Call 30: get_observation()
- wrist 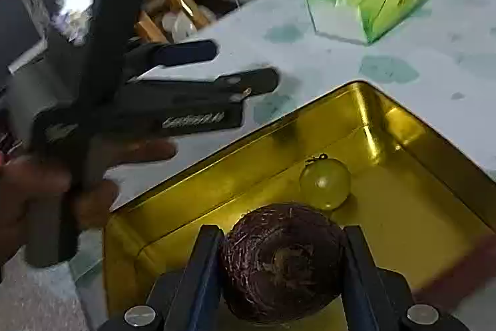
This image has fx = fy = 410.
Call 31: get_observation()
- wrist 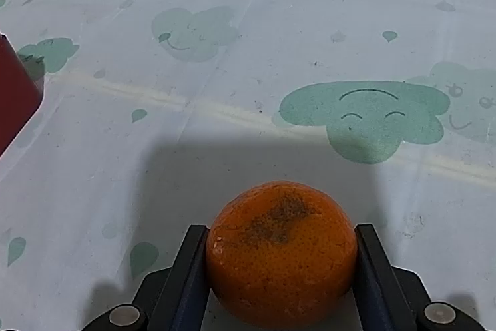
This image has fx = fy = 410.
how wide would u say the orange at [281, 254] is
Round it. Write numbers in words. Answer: Four centimetres
